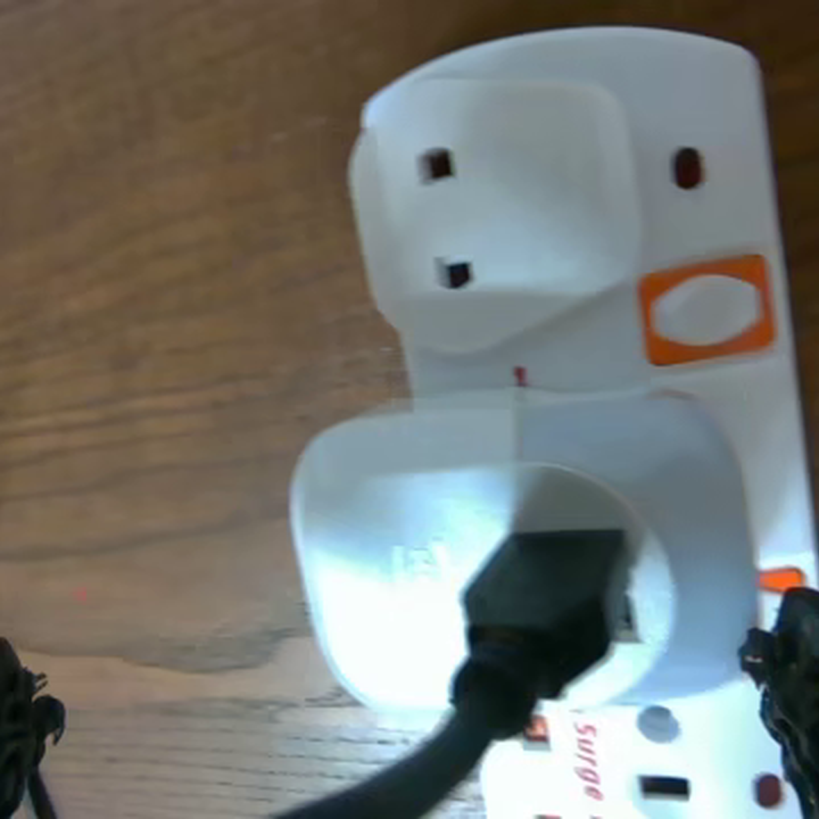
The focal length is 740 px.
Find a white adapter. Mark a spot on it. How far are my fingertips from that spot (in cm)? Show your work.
Where the fingertips would meet: at (369, 677), depth ≈ 9.5 cm
White adapter: at (567, 203), depth ≈ 12.0 cm
Forward = object depth - fingertip depth = 12.0 - 9.5 = 2.5 cm
Right of the fingertips ≈ 3.2 cm
Down from the fingertips ≈ -6.8 cm
Straight-line distance = √(forward² + right² + down²) = √(2.5² + 3.2² + (-6.8)²) = 7.9 cm
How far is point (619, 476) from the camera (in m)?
0.098
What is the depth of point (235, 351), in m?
0.180
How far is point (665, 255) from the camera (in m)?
0.119
